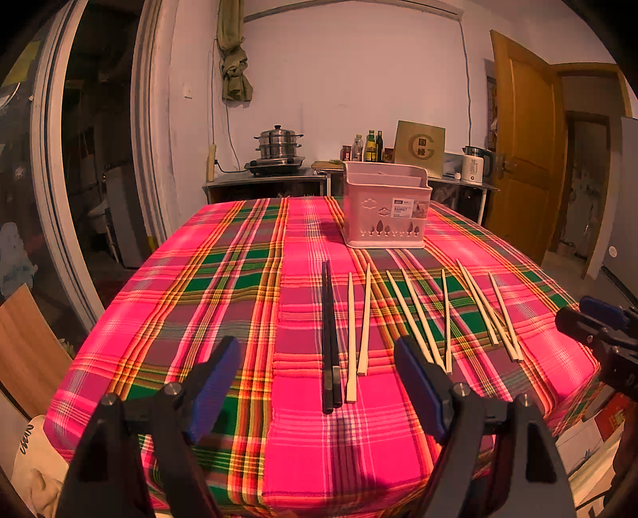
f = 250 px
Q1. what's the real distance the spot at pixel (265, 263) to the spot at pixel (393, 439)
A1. 29.1 centimeters

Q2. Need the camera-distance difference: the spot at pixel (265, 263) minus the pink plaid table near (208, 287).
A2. 5.1 centimeters

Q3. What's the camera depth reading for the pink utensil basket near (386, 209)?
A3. 38.1 centimeters

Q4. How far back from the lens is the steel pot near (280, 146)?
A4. 133.9 centimeters

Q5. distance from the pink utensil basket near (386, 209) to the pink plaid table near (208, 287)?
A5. 29.8 centimeters

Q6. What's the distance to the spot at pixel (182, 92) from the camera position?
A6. 88.4 centimeters

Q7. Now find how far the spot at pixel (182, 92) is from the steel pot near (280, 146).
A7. 69.2 centimeters

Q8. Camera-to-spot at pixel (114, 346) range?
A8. 20.3 centimeters

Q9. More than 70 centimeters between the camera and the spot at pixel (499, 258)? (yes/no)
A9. No

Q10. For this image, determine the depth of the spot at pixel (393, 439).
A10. 13.9 centimeters

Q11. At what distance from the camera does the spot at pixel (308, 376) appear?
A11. 19.4 centimeters

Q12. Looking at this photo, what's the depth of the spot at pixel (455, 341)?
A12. 21.8 centimeters

